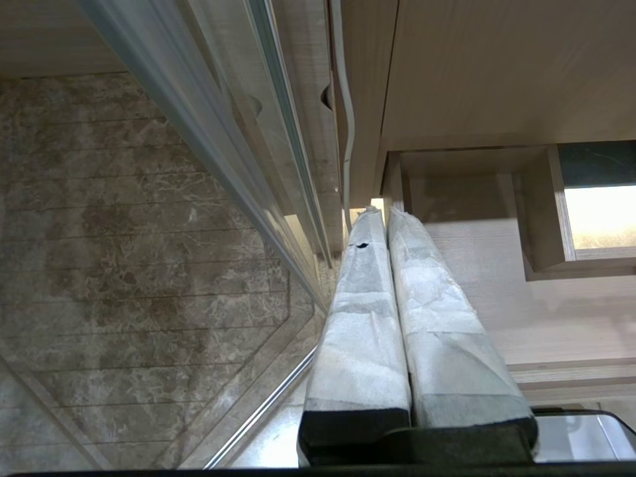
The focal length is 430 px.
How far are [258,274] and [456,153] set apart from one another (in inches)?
20.71

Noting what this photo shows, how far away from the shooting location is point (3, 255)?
1.033m

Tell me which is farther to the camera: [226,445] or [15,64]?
[15,64]

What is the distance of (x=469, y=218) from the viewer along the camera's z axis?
77.1cm

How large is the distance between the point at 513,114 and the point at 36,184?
107.3cm

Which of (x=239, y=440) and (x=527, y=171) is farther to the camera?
(x=239, y=440)

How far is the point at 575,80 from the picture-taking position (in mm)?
440

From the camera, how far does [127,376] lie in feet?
3.100

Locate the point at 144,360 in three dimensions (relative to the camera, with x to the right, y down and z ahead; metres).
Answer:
(-0.374, 0.263, 0.952)

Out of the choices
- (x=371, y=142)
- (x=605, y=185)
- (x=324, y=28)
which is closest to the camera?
(x=324, y=28)

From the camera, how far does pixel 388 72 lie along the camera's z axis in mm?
424

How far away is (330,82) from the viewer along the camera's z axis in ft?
1.184

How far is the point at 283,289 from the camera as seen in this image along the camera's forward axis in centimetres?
98.2

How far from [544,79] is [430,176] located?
0.347 metres

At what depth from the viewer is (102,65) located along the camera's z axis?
112.0 cm

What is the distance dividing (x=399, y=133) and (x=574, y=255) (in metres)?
0.334

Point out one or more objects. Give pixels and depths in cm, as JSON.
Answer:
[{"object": "drawer", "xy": [585, 311], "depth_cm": 73.0}]

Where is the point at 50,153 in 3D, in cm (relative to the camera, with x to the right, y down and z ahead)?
(-65.3, -20.8, 109.8)
